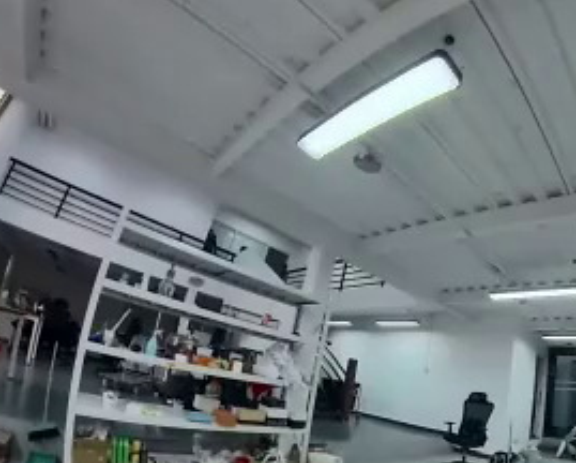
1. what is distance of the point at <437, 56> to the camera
4.3 ft
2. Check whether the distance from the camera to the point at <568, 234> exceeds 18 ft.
no
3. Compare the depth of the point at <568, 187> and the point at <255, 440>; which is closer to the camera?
the point at <568, 187>
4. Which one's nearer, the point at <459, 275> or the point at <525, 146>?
the point at <525, 146>
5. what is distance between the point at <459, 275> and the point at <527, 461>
11.2 ft
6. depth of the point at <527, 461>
10.5 ft
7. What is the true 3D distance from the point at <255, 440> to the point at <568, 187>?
12.1 ft
